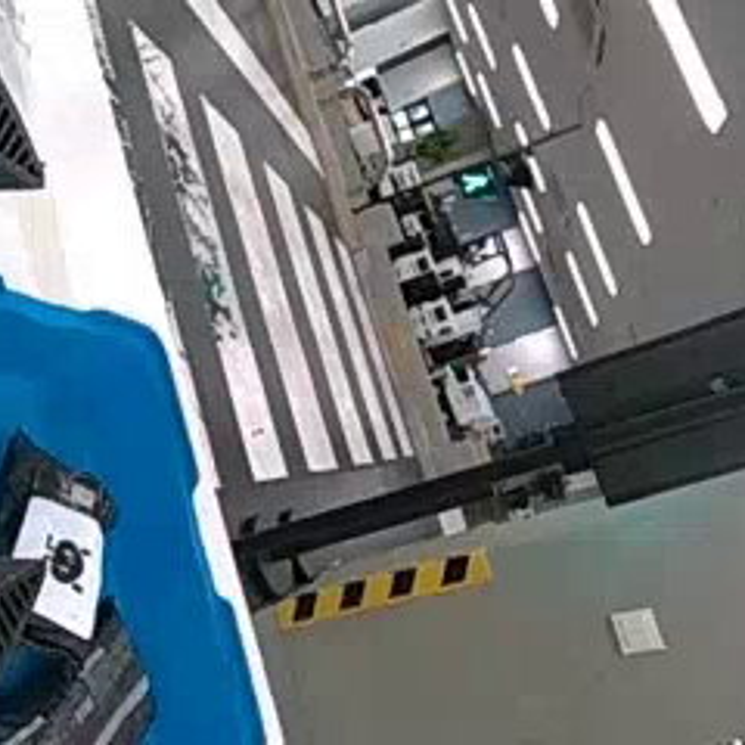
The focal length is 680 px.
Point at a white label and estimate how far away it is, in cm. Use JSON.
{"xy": [60, 538], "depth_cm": 36.1}
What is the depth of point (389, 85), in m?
7.948
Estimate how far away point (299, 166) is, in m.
6.011
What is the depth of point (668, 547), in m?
2.088
